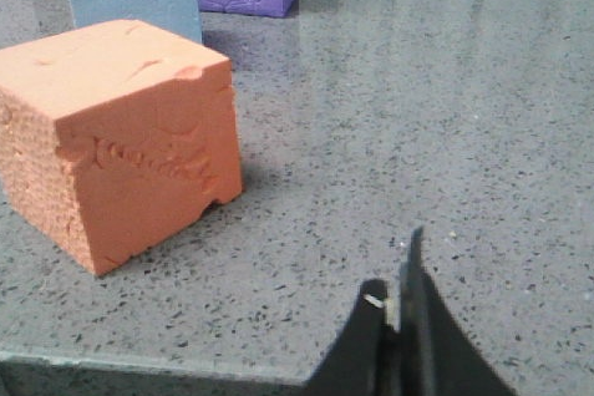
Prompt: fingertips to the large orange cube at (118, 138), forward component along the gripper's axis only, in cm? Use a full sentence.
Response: In the pointing direction, the distance still to close between the jaws and the large orange cube at (118, 138) is 8.3 cm.

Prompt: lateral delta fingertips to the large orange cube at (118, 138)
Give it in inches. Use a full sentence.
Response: To line the gripper up with the large orange cube at (118, 138), it needs to move 3.4 in left.

